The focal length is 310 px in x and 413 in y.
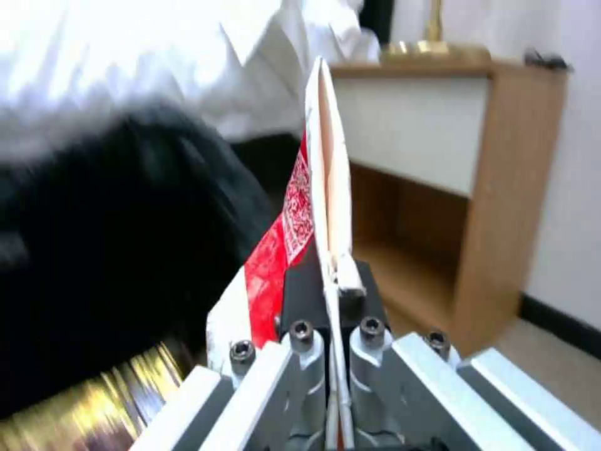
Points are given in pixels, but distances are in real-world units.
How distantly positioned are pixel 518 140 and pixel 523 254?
23.1cm

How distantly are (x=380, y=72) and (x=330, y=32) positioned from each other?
0.916ft

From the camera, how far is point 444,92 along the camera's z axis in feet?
1.712

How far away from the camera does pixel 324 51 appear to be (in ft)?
2.678

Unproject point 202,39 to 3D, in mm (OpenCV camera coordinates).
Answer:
(-187, -263, 592)

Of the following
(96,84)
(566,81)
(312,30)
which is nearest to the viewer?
(96,84)

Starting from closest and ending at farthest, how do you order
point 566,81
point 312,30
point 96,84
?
point 96,84 → point 566,81 → point 312,30

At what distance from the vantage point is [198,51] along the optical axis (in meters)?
0.588

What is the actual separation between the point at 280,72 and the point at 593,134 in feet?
2.115

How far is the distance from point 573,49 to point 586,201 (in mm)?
237

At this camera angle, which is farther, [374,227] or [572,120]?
[374,227]

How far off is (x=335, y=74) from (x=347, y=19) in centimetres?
22.7

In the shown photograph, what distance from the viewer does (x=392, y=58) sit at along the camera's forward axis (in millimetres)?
625

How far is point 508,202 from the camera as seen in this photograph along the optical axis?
0.584 metres

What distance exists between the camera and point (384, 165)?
25.62 inches

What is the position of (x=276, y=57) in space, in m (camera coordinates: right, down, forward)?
(-0.048, -0.250, 0.627)

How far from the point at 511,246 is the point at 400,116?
1.028 feet

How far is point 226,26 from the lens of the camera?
579 mm

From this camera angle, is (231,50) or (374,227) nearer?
(231,50)

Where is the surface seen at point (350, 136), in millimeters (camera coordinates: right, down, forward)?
(116, -149, 719)

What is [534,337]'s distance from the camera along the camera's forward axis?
2.300 feet

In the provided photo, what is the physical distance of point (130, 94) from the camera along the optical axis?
21.13 inches

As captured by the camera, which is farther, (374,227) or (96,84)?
(374,227)
